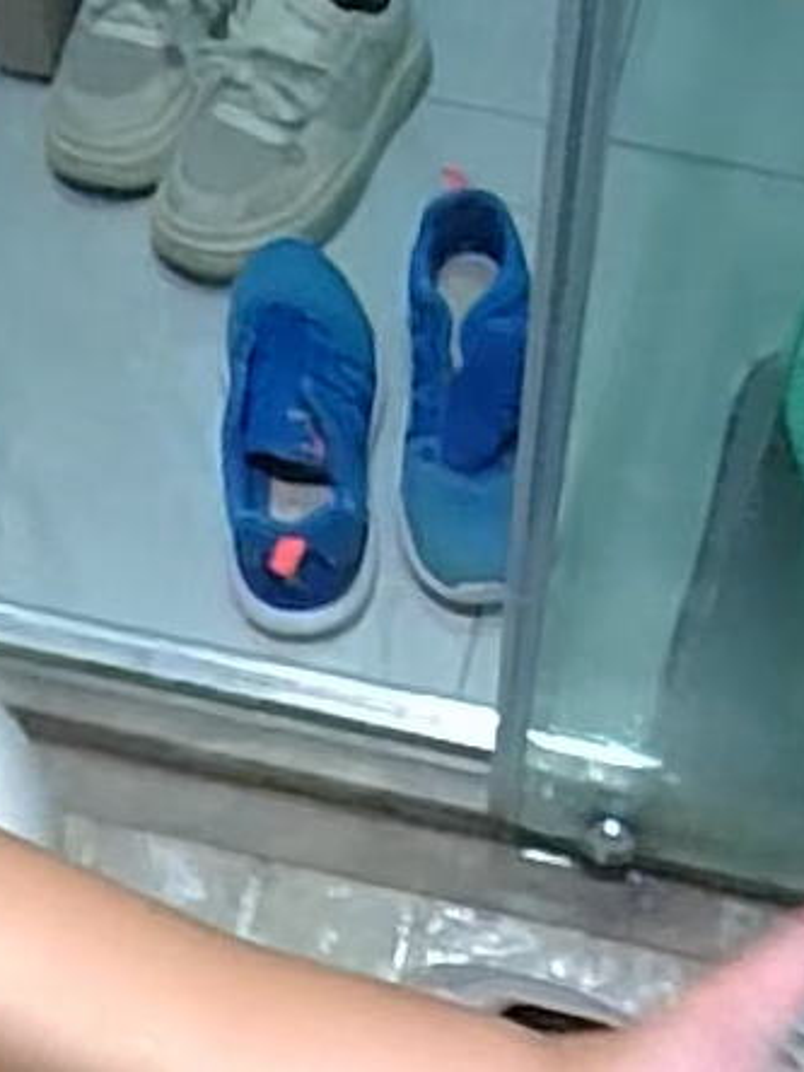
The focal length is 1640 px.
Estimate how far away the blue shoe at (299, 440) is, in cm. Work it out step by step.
Edges: (302, 241), (297, 639)
Physical size across the line of sight: about 24.4 cm
Size in the image = sqrt((302 - 297)^2 + (639 - 241)^2) = 398 px
Distance from the camera = focal length * physical size / size in the image = 1640 * 24.4 / 398 = 100.5 cm
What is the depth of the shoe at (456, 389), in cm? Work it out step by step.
Edges: (470, 184), (459, 607)
Physical size across the line of sight: about 26.0 cm
Size in the image = sqrt((470 - 459)^2 + (607 - 184)^2) = 423 px
Distance from the camera = focal length * physical size / size in the image = 1640 * 26.0 / 423 = 100.8 cm
